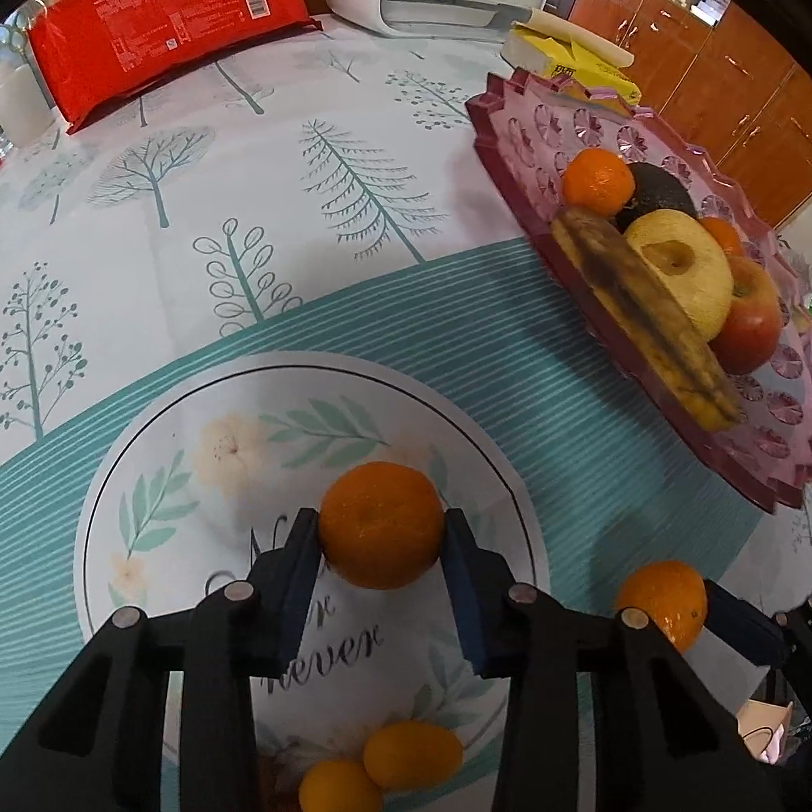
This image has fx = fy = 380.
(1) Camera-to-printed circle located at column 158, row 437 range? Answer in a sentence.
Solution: The printed circle located at column 158, row 437 appears at a camera distance of 5.6 in.
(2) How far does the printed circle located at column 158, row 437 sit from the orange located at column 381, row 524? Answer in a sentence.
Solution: In the real scene, the orange located at column 381, row 524 and the printed circle located at column 158, row 437 are separated by 4.0 in, point to point.
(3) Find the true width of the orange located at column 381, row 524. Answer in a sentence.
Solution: The physical width of the orange located at column 381, row 524 comes out to 1.5 in.
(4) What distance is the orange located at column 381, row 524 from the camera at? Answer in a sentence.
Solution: From the viewpoint of this photo, the orange located at column 381, row 524 is 4.1 in away.
